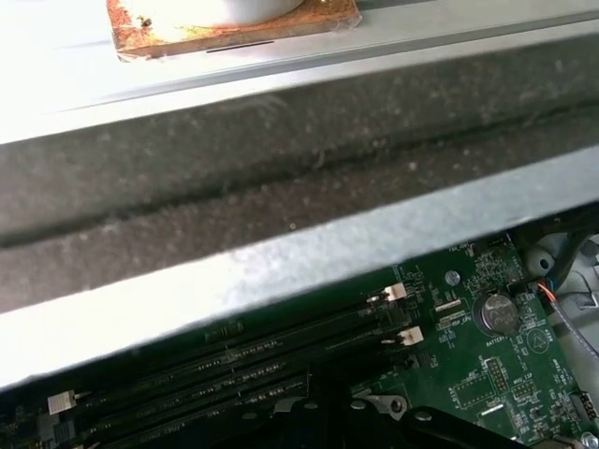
Estimate the camera's range to the spot at x=405, y=354. Tell me briefly.
Estimated at 171 mm.
Which is nearer to the camera, would you say: the spot at x=434, y=309 or the spot at x=240, y=383? Tell me briefly.
Should be the spot at x=240, y=383.
Next: the spot at x=478, y=330 or the spot at x=331, y=124, which is closer to the camera? Tell me briefly.
The spot at x=331, y=124, I think.
Who is nearer to the camera, the spot at x=138, y=56 or the spot at x=376, y=398? Tell me briefly.
The nearer one is the spot at x=376, y=398.
So how far is the spot at x=478, y=330 from the spot at x=138, y=56? Tell me briefly.
About 247 mm.
Estimate how far the spot at x=434, y=309 lies from the spot at x=376, y=398 in the physical scene. Tell me briefly.
Approximately 53 mm.
